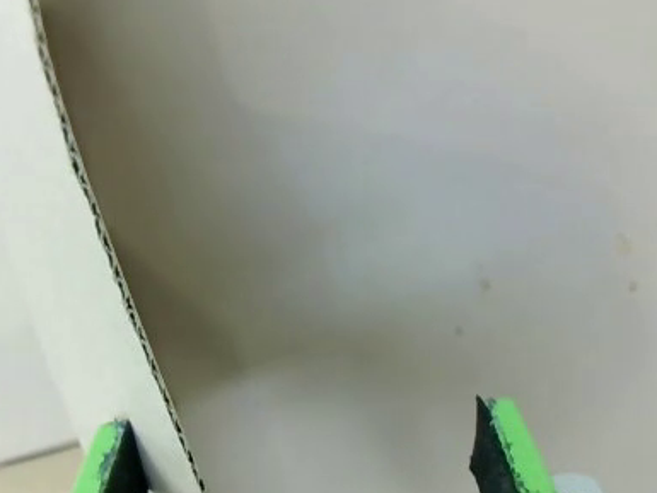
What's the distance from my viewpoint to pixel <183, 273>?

12.1 inches

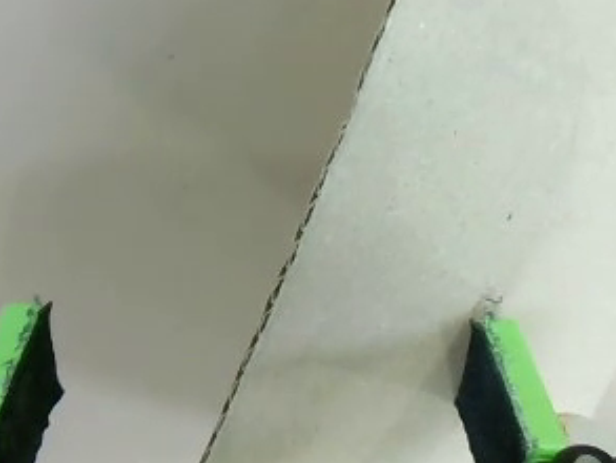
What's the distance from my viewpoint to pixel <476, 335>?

5.5 inches

